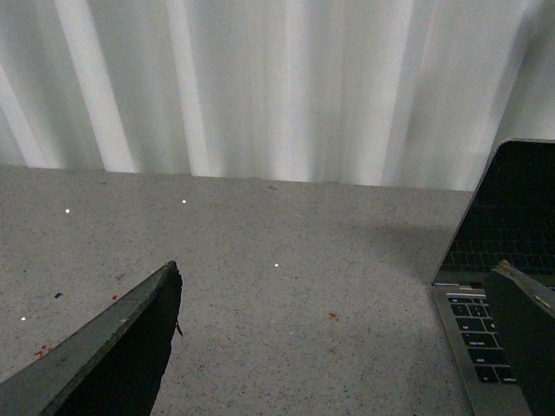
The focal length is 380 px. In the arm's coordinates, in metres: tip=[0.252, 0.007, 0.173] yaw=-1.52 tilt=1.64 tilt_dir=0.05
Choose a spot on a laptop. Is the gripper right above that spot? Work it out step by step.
Laptop: pixel (525, 246)
Going straight down, the gripper lands: below the image
Offset right in the image ~ 0.224 m
Offset up in the image ~ 0.231 m
Image right, in the arm's axes = (cos(yaw), sin(yaw)) = (cos(-1.52), sin(-1.52)) = (0.051, -0.999)
Image up, in the arm's axes = (-sin(yaw), cos(yaw)) = (0.999, 0.051)
Move = offset right * image right + offset up * image up = 0.224 * (0.051, -0.999) + 0.231 * (0.999, 0.051) = (0.242, -0.212) m
New position = tip + move = (0.252, 0.007) + (0.242, -0.212) = (0.494, -0.205) m
Length of the move = sqrt(0.242**2 + (-0.212)**2) = 0.322 m
Lined up (within 0.02 m)? 0.322 >= 0.02, so no
